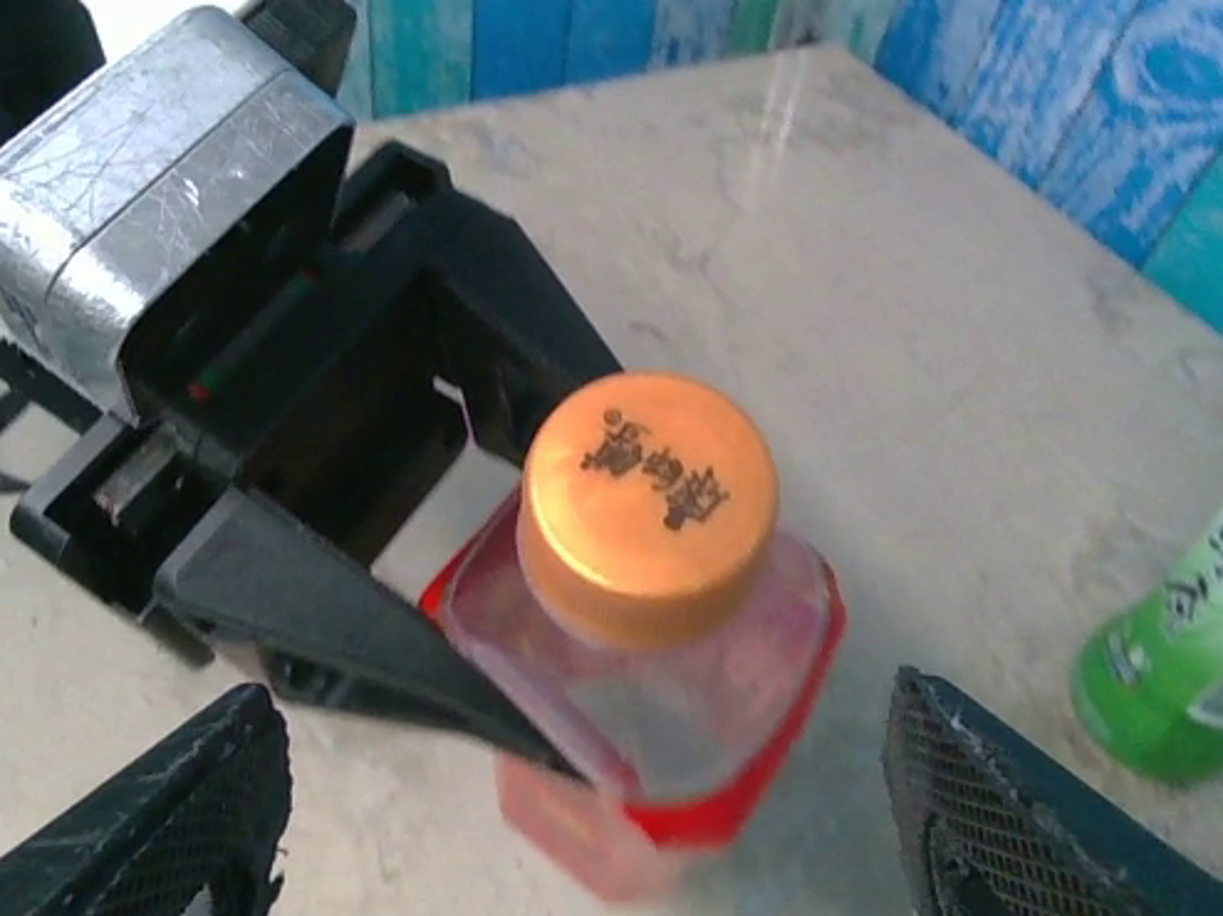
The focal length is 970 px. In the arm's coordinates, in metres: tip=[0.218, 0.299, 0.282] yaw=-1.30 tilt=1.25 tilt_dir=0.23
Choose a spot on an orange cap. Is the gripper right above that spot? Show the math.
Orange cap: pixel (649, 503)
Going straight down, the gripper lands: below the picture
Error right in the picture ≈ 0.006 m
Error up in the picture ≈ 0.022 m
Picture right, in the arm's axes = (cos(yaw), sin(yaw)) = (cos(-1.30), sin(-1.30)) = (0.267, -0.964)
Picture up, in the arm's axes = (-sin(yaw), cos(yaw)) = (0.964, 0.267)
Move = error right × picture right + error up × picture up = 0.006 × (0.267, -0.964) + 0.022 × (0.964, 0.267) = (0.023, 0.000) m
New position = tip + move = (0.218, 0.299) + (0.023, 0.000) = (0.241, 0.299) m
Length of the move = √(0.023² + 0.000²) = 0.023 m
Lined up (within 0.02 m)? 0.023 ≥ 0.02, so no
